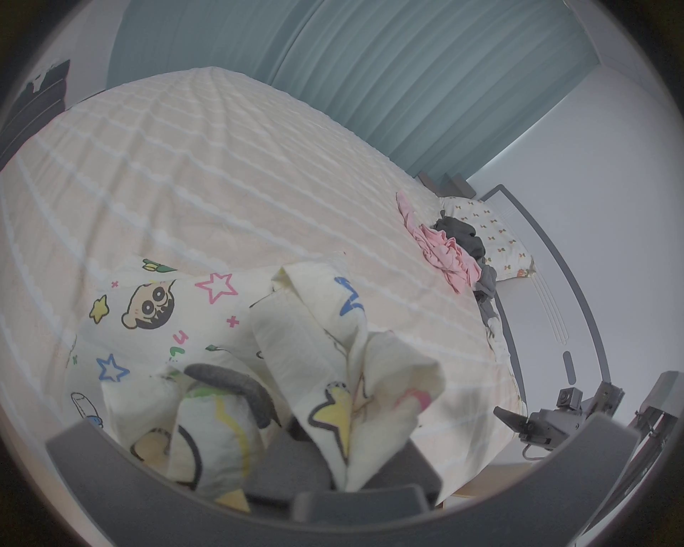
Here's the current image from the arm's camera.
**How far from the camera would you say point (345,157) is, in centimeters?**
59.4

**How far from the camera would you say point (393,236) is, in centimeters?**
47.2

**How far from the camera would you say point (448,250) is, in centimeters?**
53.0

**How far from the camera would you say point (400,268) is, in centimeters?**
41.2

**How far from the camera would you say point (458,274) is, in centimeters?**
53.3

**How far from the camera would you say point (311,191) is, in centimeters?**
36.8

